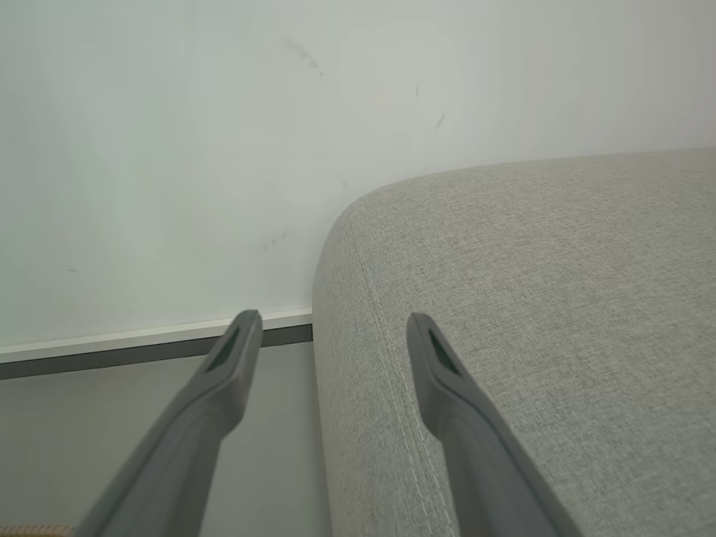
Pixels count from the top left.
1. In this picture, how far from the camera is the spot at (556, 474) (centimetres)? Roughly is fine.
13 cm
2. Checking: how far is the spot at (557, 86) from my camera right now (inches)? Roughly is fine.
19 in
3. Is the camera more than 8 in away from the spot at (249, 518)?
yes
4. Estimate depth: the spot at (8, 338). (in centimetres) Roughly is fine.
53 cm
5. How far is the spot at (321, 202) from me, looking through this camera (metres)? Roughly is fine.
0.51 m
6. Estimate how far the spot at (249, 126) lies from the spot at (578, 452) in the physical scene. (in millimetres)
437 mm
